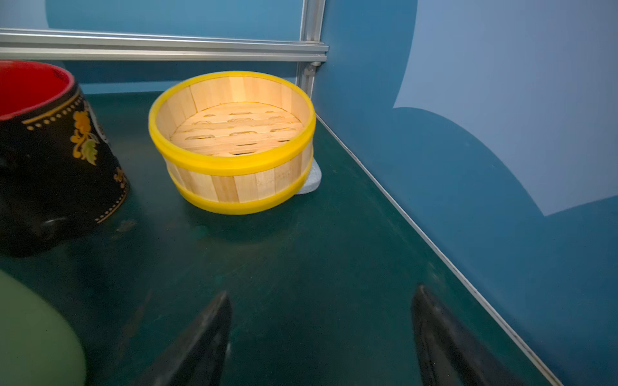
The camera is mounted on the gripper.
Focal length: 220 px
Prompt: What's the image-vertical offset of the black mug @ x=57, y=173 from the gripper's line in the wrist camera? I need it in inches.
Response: up: 0.6 inches

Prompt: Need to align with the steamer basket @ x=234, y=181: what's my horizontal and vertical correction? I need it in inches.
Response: left: 2.7 inches, up: 0.1 inches

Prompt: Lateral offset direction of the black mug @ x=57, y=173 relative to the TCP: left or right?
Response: left

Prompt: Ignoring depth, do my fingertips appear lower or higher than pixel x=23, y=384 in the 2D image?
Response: higher

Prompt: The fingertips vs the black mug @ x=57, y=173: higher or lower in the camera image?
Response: lower

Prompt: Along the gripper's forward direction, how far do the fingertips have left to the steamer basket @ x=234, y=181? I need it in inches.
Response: ~4.2 inches

